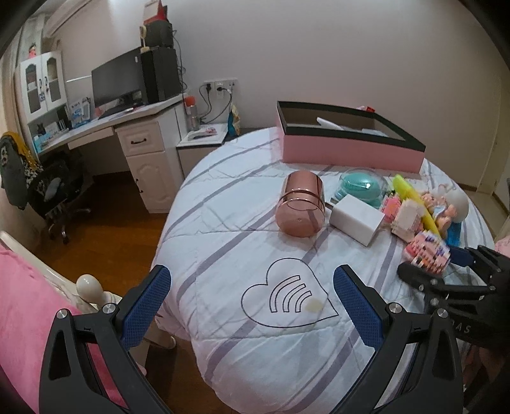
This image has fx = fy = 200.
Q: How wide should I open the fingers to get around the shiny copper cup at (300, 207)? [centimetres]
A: 4.1
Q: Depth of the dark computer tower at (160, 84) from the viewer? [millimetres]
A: 898
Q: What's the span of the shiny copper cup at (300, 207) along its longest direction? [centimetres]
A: 6.6
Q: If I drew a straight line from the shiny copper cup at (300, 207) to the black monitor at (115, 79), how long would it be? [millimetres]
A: 1614
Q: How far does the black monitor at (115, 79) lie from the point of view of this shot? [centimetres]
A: 95.3
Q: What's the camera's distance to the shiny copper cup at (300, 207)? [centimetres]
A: 16.1
